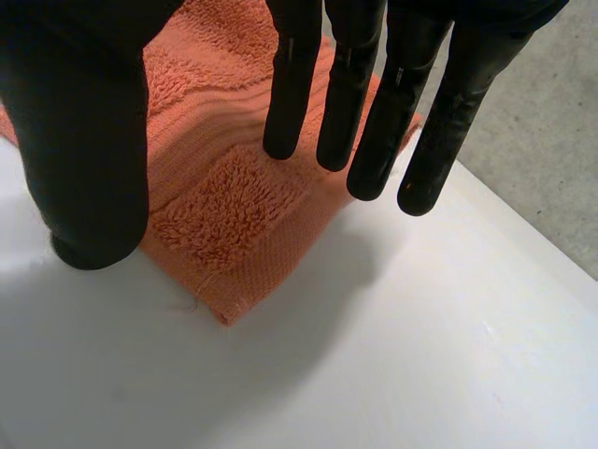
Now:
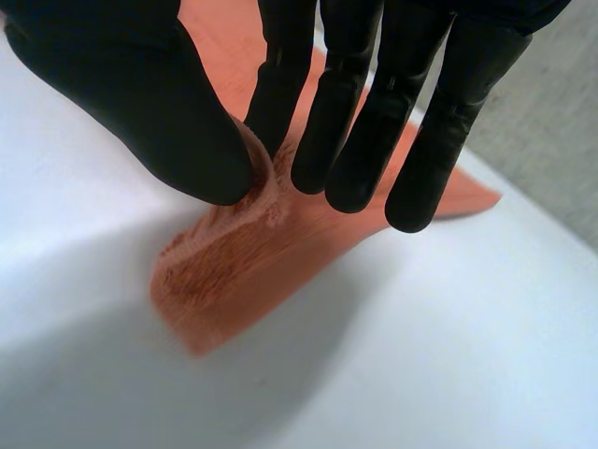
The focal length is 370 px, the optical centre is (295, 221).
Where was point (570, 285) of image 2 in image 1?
[545, 290]
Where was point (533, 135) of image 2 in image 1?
[500, 125]
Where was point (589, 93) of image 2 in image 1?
[559, 79]
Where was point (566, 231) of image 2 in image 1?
[535, 231]
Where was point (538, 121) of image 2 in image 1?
[506, 109]
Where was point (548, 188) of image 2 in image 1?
[517, 183]
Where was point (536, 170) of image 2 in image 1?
[504, 164]
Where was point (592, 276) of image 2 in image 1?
[565, 279]
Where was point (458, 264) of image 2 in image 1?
[425, 264]
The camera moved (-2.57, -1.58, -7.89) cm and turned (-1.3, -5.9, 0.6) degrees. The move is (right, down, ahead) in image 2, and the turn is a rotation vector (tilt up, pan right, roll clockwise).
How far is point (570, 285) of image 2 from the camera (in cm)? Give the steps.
Same point in image 1: (545, 290)
Lens distortion: small
With the camera's turn undone = (545, 290) rotated by (1.3, 5.9, -0.6) degrees = (604, 284)
Parallax in x = 604 − 570 = 34 px
Pixels from centre = 604 − 295 = 309 px
Depth = (focal length × move right − pixels from centre × move ahead) ÷ parallax = (370 × (-2.57) − 309 × (-7.89)) ÷ 34 = (-950.9 − (-2438.01)) ÷ 34 = 1487.11 ÷ 34 = 43.7 cm
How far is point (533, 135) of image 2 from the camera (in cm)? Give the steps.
Same point in image 1: (500, 125)
Lens distortion: small
With the camera's turn undone = (500, 125) rotated by (1.3, 5.9, -0.6) degrees = (553, 107)
Parallax in y = 107 − 135 = -28 px
Pixels from centre = 107 − 221 = -114 px
Depth = (focal length × move down − pixels from centre × move ahead) ÷ parallax = (370 × (-1.58) − (-114) × (-7.89)) ÷ (-28) = (-584.6 − 899.46) ÷ (-28) = -1484.06 ÷ (-28) = 53.0 cm
